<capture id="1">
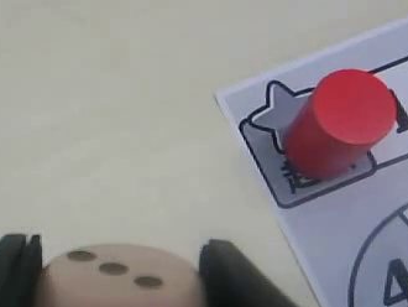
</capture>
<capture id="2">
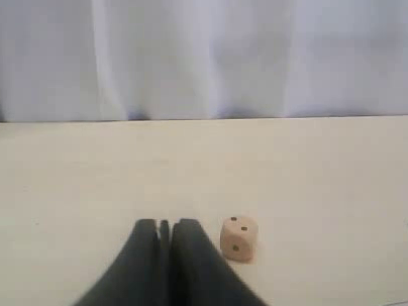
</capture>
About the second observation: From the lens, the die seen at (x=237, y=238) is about 42.7 centimetres away.
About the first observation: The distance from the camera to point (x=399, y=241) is 30.0 centimetres.
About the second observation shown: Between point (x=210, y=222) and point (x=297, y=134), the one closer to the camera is point (x=210, y=222).
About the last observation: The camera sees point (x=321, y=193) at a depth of 53.6 centimetres.
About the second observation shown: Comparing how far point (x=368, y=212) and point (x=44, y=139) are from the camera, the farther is point (x=44, y=139).
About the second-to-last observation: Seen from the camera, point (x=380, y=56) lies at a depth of 33.0 centimetres.
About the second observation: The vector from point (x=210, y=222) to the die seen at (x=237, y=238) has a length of 6.6 centimetres.
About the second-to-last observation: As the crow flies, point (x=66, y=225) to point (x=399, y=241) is 15.7 centimetres.
